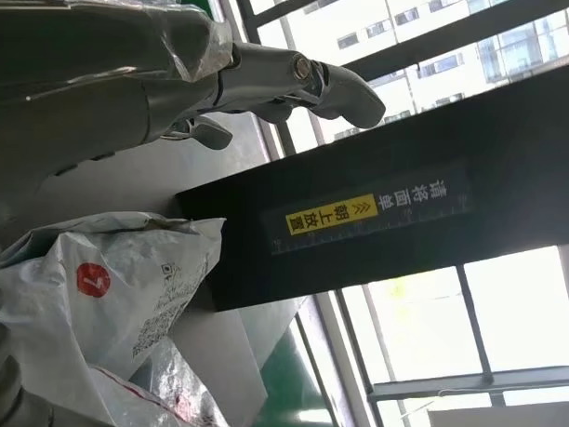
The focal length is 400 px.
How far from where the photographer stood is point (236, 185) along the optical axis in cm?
37.7

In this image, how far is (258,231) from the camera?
0.378 meters

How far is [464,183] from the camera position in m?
0.311

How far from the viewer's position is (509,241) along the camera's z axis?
308 mm

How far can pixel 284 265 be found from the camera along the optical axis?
0.375m

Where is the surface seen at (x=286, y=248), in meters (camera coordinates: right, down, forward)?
(0.002, 0.032, 0.371)

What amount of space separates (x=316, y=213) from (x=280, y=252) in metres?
0.052

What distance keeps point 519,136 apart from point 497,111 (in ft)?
0.079

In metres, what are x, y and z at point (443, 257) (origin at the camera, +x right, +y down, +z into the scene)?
(0.128, 0.035, 0.326)

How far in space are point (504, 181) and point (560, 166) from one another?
0.037 meters

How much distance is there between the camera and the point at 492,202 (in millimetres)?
307

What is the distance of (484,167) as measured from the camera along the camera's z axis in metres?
0.304

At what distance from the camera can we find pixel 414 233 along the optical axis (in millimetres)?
330

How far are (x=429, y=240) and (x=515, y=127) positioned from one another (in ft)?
0.344

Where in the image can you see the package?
(117, 298)
